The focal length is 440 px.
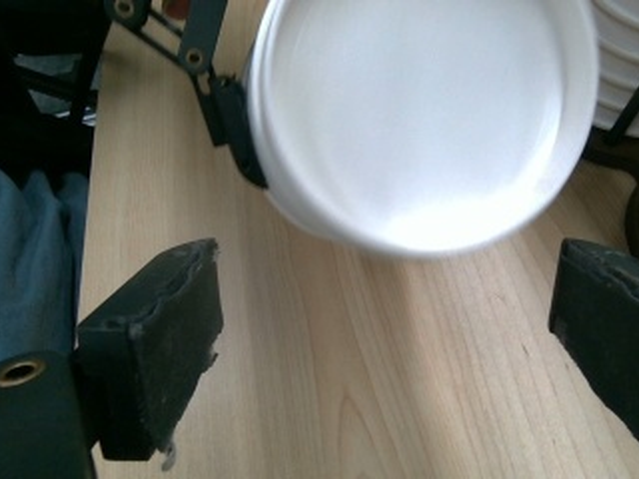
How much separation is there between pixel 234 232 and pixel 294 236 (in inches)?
1.34

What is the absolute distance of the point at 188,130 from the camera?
284 millimetres

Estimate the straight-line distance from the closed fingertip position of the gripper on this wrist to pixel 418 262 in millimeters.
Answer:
104

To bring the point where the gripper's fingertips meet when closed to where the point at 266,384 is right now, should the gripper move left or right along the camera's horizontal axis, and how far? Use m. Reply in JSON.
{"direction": "left", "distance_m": 0.040}

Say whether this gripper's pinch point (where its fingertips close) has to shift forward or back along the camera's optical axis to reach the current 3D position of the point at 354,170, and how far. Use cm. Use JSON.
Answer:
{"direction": "forward", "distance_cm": 2.0}

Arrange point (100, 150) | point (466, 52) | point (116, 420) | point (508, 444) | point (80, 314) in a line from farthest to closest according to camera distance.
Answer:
1. point (100, 150)
2. point (80, 314)
3. point (508, 444)
4. point (466, 52)
5. point (116, 420)

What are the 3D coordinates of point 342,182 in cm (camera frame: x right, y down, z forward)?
(0.7, -1.7, 13.2)

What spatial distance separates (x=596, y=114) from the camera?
207mm

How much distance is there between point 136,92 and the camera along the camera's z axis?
310 millimetres

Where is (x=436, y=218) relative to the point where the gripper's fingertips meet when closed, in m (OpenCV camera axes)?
(0.020, -0.013, 0.024)

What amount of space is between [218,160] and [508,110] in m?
0.181

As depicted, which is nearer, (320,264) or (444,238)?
(444,238)

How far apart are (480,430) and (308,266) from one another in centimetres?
10.7

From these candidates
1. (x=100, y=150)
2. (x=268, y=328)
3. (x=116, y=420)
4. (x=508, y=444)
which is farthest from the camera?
(x=100, y=150)

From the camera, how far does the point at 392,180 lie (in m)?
0.133

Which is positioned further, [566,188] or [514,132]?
[566,188]

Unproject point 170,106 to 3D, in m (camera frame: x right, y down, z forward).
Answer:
(-0.099, -0.089, 0.298)

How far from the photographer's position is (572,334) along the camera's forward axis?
8.7 cm

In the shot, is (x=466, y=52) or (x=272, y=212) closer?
(x=466, y=52)

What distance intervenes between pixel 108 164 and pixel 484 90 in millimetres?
237

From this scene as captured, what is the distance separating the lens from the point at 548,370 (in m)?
0.176

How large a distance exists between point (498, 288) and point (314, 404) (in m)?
0.099

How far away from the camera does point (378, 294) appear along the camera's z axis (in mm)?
207

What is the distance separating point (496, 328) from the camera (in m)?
0.189

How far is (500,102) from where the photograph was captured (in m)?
0.129

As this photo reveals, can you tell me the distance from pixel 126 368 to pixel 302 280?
154 mm

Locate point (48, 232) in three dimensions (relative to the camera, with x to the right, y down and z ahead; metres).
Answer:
(-0.158, -0.004, 0.264)
